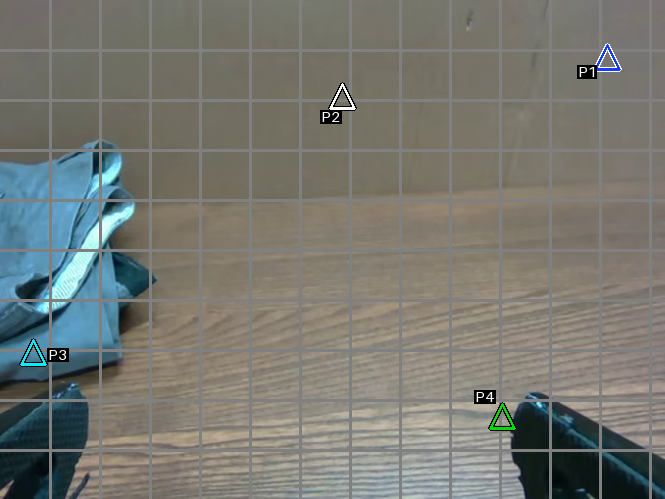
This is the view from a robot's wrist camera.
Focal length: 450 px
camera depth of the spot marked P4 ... 0.309 m.
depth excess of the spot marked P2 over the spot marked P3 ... 0.272 m.
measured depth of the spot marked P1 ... 0.600 m.
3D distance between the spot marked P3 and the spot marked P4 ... 0.319 m.
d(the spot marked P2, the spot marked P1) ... 0.349 m.
